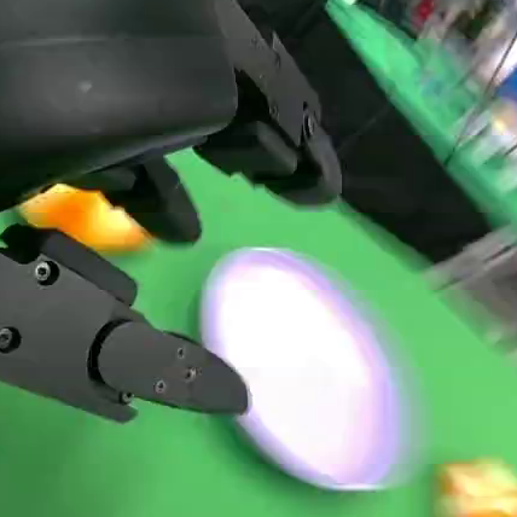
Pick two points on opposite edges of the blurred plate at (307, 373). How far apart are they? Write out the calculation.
True size ≈ 18.7 cm
Edges: (257, 248), (357, 489)
Size in the image = √((357 - 257)² + (489 - 248)²) = 261 px
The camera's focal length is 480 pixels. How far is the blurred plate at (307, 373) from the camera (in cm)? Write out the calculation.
Distance = focal length · true size / size in the image = 480 · 18.7 / 261 = 34.4 cm
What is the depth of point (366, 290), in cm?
50.4
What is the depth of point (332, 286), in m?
0.427
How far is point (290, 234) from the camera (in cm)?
47.9
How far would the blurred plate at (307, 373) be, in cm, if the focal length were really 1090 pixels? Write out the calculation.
Distance = focal length · true size / size in the image = 1090 · 18.7 / 261 = 78.1 cm
